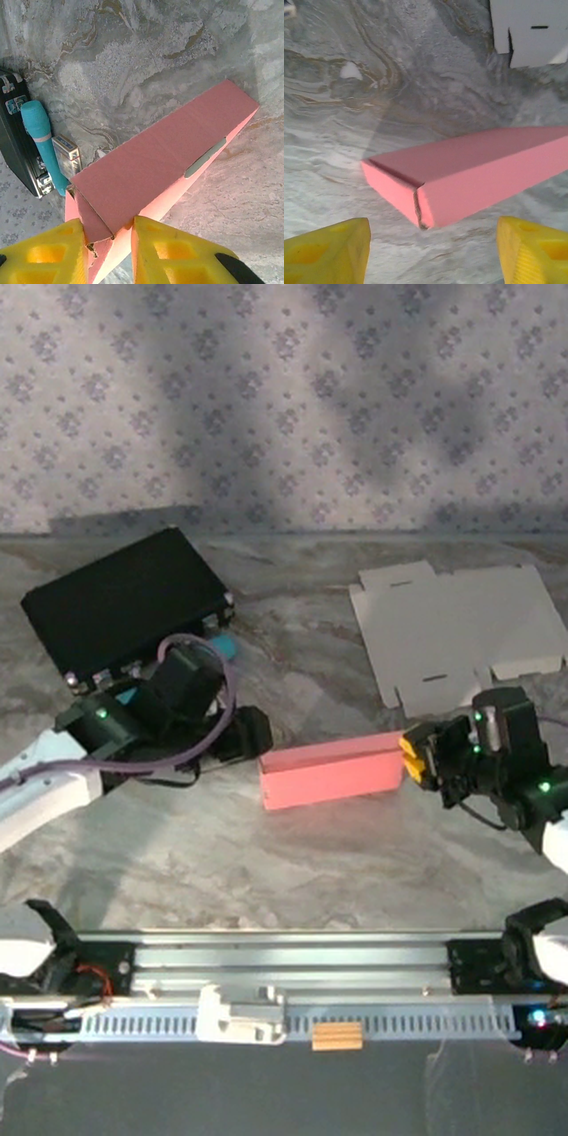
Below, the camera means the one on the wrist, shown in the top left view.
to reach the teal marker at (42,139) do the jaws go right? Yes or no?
No.
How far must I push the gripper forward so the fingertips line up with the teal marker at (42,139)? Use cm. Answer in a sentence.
The forward distance from the fingertips along the approach axis to the teal marker at (42,139) is 32.3 cm.
